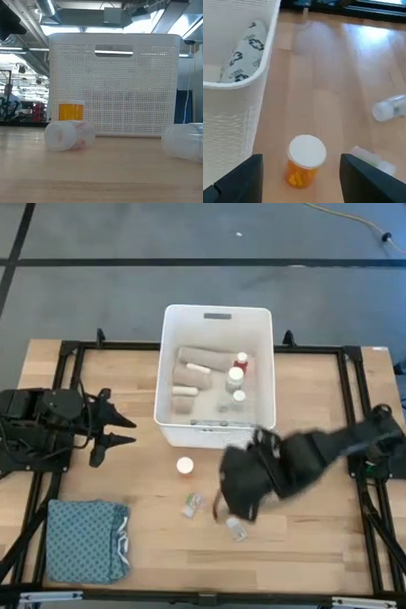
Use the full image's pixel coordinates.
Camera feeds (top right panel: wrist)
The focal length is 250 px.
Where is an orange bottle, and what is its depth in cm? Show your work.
Location: (304, 161)
Opposite edges: (288, 160), (323, 163)
Span in pixels = sqrt((323 - 288)**2 + (163 - 160)**2) = 35 px
Physical span ~ 4.3 cm
Depth = focal length * physical span / span in pixels = 250 * 4.3 / 35 = 30.7 cm
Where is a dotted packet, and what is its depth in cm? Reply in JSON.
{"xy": [244, 51], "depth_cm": 34.2}
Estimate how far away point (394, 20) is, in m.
0.678
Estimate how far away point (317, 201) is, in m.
0.334
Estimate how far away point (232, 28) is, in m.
0.397
